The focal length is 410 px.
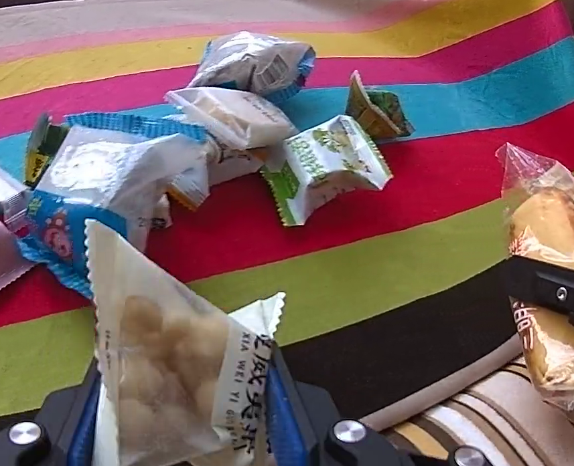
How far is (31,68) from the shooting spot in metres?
0.251

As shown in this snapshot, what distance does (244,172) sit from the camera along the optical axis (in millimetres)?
234

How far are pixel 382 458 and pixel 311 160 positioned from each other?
17.2 cm

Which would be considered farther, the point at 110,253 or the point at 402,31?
the point at 402,31

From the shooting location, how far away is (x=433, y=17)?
0.390 meters

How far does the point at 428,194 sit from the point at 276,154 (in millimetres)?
113

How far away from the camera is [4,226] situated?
0.163m

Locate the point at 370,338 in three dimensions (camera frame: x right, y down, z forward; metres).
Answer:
(0.043, 0.052, 0.201)

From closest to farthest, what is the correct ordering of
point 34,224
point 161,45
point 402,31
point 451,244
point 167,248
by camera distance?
point 34,224, point 167,248, point 451,244, point 161,45, point 402,31

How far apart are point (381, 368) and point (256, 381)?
0.368 ft

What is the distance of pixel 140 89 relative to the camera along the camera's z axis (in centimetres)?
26.5

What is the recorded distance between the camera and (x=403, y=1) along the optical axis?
391mm

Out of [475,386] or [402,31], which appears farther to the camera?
[402,31]

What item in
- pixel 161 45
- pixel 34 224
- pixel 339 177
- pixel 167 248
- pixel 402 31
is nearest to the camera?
pixel 34 224

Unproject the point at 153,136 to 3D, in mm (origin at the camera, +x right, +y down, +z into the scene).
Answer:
(-54, -41, 163)

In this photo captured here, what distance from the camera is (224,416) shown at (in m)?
0.092

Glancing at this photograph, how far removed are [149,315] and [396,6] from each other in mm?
436

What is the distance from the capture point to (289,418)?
83 mm

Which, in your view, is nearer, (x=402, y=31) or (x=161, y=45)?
(x=161, y=45)

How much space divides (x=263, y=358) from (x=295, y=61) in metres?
0.225

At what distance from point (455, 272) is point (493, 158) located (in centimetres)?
14.5

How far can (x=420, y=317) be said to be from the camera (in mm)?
216

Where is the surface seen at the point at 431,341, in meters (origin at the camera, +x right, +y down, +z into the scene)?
(0.081, 0.056, 0.209)
